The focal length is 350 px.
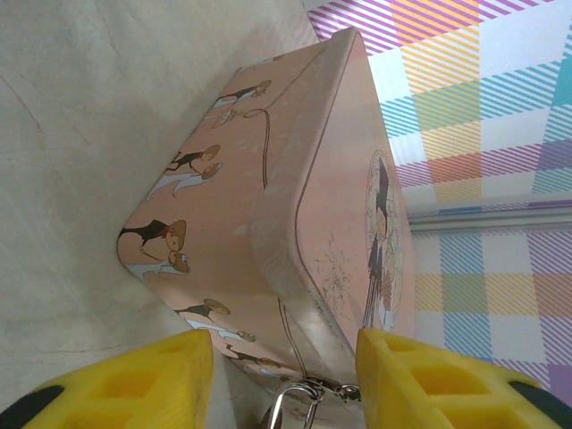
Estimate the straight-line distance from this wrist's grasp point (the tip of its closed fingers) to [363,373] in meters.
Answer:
0.021

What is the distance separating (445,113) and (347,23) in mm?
220

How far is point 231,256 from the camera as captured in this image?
0.395ft

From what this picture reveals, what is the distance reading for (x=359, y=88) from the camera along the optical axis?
202 mm

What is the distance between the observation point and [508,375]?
6.5 cm

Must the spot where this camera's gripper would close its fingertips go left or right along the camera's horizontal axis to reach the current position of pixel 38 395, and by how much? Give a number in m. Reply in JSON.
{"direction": "left", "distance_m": 0.043}

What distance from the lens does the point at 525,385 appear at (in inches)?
2.45

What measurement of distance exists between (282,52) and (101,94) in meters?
0.208

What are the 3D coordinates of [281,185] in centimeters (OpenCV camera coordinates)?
(0.0, -1.1, 12.5)

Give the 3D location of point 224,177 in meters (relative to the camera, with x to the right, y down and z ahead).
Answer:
(-0.023, -0.016, 0.147)

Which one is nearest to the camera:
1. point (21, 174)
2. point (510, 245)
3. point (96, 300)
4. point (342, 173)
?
point (21, 174)

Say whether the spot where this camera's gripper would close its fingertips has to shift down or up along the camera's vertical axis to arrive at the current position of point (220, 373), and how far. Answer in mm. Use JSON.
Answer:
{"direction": "down", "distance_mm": 57}

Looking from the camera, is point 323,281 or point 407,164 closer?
point 323,281

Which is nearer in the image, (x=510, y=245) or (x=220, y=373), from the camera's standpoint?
(x=220, y=373)

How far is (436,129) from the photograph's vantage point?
56.2 centimetres

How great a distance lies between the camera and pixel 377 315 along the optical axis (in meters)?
0.202

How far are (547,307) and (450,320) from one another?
0.589ft

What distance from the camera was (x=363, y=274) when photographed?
0.181 meters

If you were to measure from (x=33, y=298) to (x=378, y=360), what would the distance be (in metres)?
0.117

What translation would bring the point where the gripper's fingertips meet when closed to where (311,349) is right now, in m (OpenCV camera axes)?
(0.013, 0.025, 0.064)

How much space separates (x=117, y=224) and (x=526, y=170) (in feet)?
2.339

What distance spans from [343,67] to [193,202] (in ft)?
0.338

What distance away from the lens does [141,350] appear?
7.7cm

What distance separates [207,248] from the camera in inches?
4.94

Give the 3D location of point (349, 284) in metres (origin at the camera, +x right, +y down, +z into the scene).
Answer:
(0.031, 0.031, 0.160)

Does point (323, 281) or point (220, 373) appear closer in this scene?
point (323, 281)

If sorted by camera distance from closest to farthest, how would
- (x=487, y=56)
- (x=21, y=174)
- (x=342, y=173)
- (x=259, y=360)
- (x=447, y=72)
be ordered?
(x=21, y=174) < (x=342, y=173) < (x=259, y=360) < (x=487, y=56) < (x=447, y=72)
